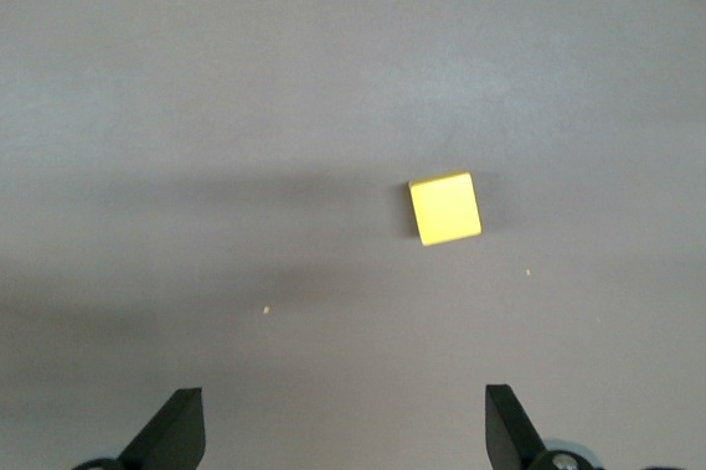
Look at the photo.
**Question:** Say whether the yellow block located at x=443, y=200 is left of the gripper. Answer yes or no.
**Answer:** no

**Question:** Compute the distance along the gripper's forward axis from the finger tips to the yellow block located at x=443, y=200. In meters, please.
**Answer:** 0.222m

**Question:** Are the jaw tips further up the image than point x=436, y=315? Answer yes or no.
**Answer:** no

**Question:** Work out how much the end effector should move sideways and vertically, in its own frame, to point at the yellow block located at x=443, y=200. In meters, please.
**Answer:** right by 0.066m, up by 0.050m

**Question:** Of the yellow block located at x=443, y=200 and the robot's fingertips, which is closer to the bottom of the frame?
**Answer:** the robot's fingertips

